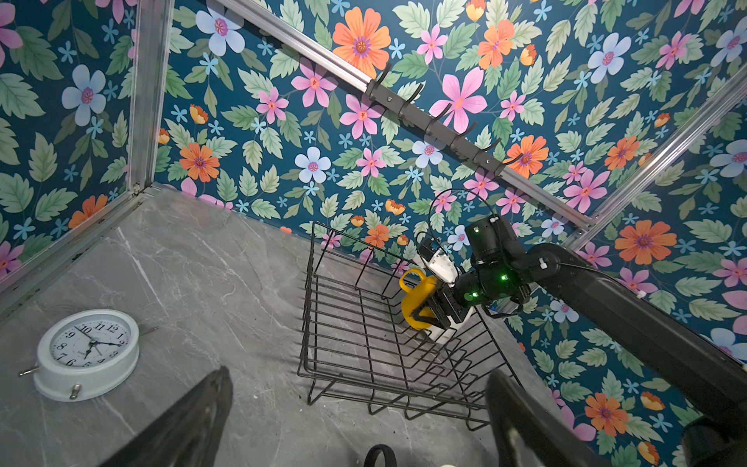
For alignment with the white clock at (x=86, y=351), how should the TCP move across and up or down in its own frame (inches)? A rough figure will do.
It's 12 inches left and 6 inches down.

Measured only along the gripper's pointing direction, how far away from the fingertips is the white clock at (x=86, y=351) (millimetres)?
That'd be 150 millimetres.

